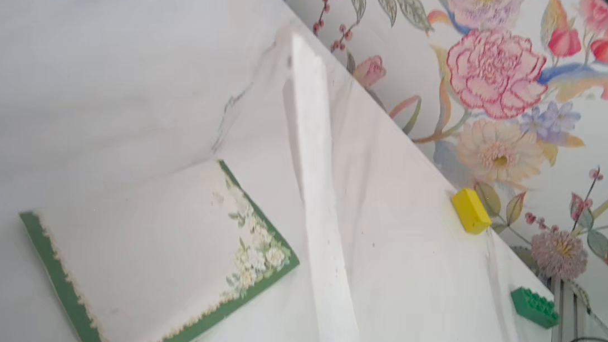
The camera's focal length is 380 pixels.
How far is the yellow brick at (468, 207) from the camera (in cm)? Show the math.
Actual size: about 6.8 cm
Edges: (460, 190), (481, 232)
Size in the image = sqrt((481 - 460)^2 + (232 - 190)^2) = 47 px
Depth = focal length * actual size / size in the image = 380 * 6.8 / 47 = 55.0 cm
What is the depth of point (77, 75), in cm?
33.7
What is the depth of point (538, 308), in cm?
50.7
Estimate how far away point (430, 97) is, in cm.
68.7
